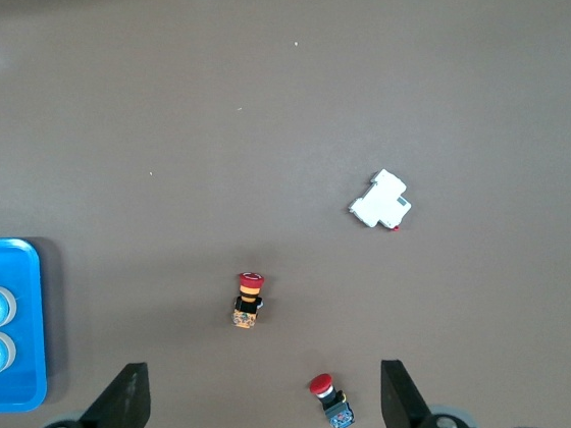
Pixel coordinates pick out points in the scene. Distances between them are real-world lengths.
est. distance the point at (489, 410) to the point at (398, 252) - 28.9 centimetres
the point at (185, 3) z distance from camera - 59.7 centimetres
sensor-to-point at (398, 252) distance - 59.7 centimetres
